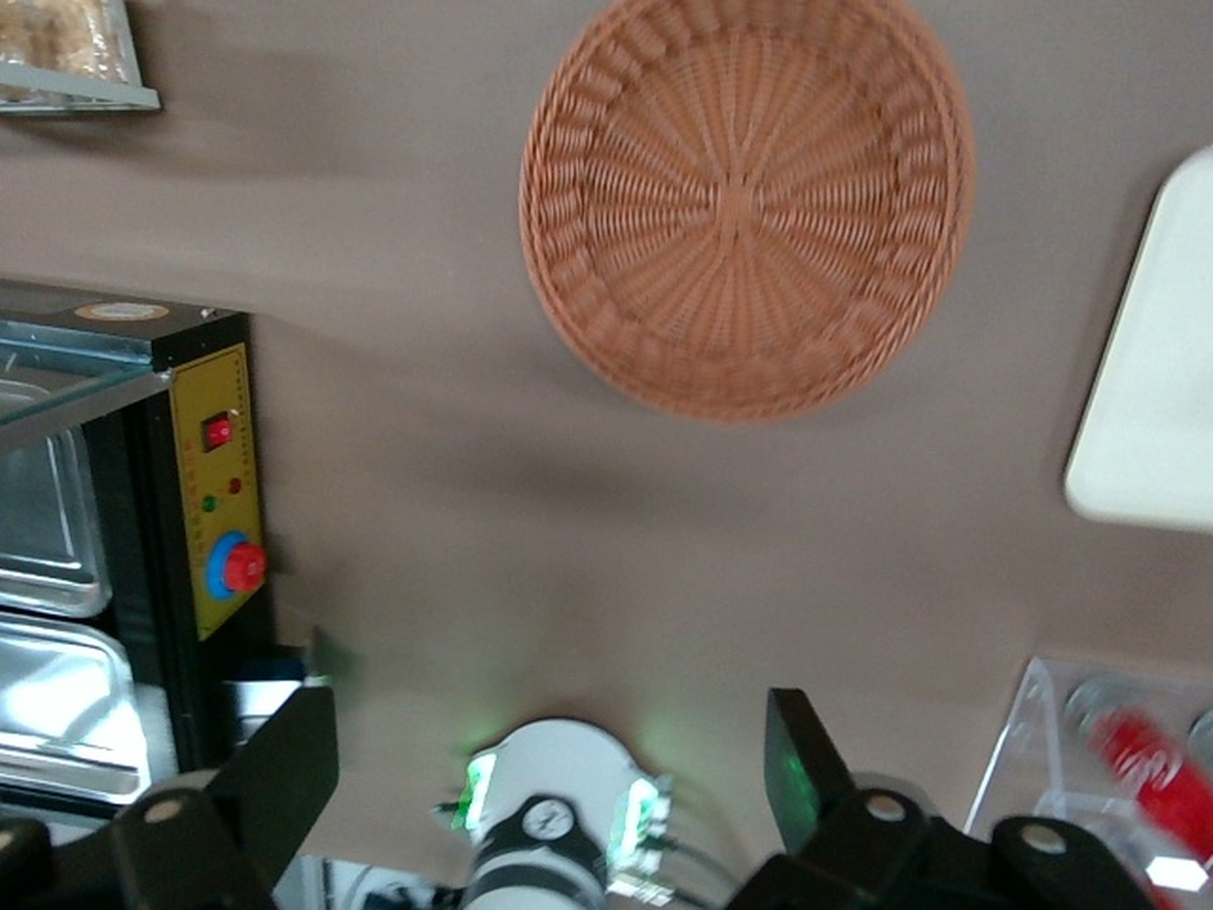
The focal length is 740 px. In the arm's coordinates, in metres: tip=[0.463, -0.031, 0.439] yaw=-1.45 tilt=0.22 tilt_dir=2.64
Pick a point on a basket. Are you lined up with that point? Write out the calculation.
Basket: at (747, 169)
Spot straight below the gripper: (664, 345)
Error right in the picture ~ 0.057 m
Error up in the picture ~ 0.124 m
Picture right, in the arm's axes = (cos(yaw), sin(yaw)) = (cos(-1.45), sin(-1.45)) = (0.121, -0.993)
Picture up, in the arm's axes = (-sin(yaw), cos(yaw)) = (0.993, 0.121)
Move = error right * picture right + error up * picture up = 0.057 * (0.121, -0.993) + 0.124 * (0.993, 0.121) = (0.130, -0.042) m
Goal = tip + move = (0.463, -0.031) + (0.130, -0.042) = (0.593, -0.073) m
Length of the move = sqrt(0.130**2 + (-0.042)**2) = 0.137 m
Lined up (within 0.02 m)? 0.137 >= 0.02, so no
